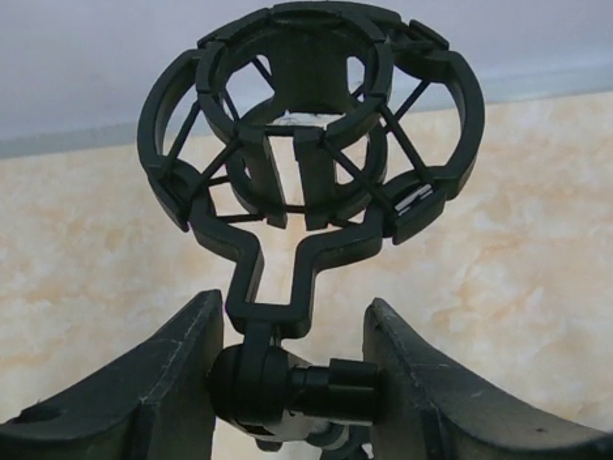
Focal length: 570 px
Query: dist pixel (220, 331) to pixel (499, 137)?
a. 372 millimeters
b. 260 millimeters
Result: a. 372 millimeters
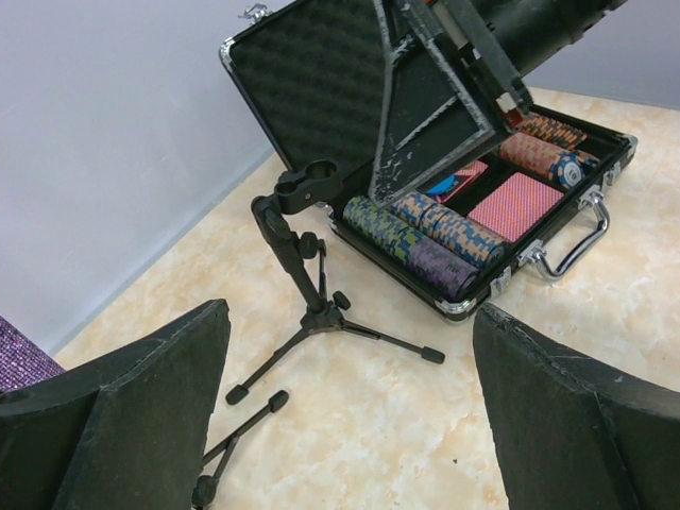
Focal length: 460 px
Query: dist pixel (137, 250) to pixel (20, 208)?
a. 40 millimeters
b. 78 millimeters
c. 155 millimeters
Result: c. 155 millimeters
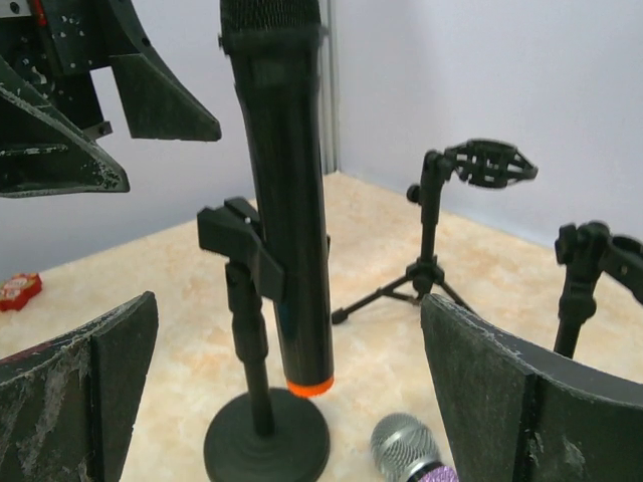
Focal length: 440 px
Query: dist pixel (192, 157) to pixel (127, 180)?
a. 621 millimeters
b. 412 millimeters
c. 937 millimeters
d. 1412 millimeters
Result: a. 621 millimeters
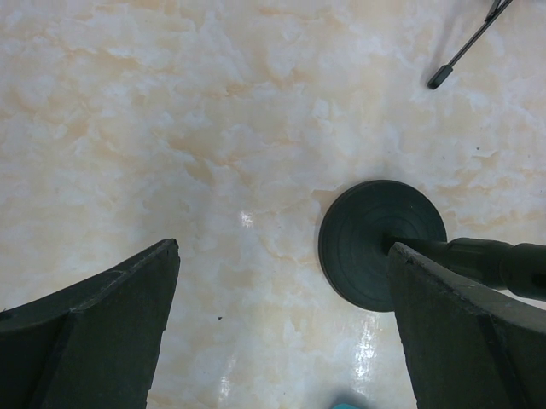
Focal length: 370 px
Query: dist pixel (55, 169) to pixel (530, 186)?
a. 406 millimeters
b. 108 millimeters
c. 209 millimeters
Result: a. 406 millimeters
